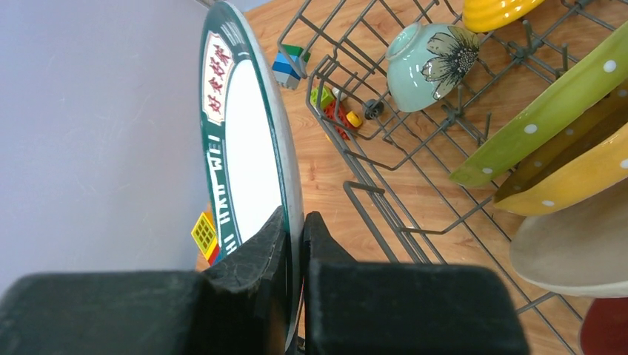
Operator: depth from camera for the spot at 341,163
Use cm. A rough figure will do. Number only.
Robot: 55
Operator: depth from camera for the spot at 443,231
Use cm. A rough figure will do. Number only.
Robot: 40
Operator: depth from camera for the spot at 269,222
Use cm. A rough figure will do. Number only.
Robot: 12
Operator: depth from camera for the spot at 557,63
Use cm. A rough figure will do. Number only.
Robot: 37
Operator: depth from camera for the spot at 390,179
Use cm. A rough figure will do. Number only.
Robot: 49
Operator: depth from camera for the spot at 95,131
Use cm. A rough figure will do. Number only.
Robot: 64
